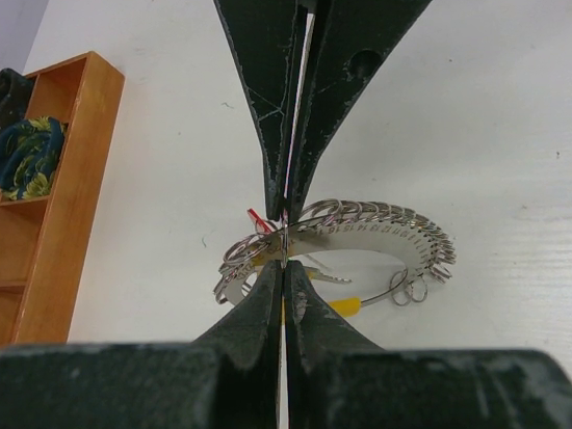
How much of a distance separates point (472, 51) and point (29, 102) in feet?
1.513

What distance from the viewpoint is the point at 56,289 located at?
0.373 meters

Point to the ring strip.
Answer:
(388,234)

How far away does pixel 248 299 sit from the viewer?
104 millimetres

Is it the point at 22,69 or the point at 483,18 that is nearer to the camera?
the point at 483,18

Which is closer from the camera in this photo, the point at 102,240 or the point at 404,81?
the point at 404,81

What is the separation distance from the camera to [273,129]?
0.400 ft

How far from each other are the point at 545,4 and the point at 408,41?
9.6 cm

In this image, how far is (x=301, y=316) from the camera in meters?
0.093

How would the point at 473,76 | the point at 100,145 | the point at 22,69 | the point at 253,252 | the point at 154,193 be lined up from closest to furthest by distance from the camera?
the point at 253,252 < the point at 473,76 < the point at 154,193 < the point at 100,145 < the point at 22,69

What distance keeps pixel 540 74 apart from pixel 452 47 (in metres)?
0.066

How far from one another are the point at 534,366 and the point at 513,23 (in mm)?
332

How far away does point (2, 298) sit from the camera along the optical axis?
16.10 inches

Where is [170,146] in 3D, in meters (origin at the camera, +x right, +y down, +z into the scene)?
(-0.115, -0.067, 0.404)

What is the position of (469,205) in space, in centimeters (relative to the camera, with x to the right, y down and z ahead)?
(12.0, -0.6, 26.2)

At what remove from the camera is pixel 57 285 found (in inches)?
14.76

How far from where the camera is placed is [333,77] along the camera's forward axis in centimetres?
10.5

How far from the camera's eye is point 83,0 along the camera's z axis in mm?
589
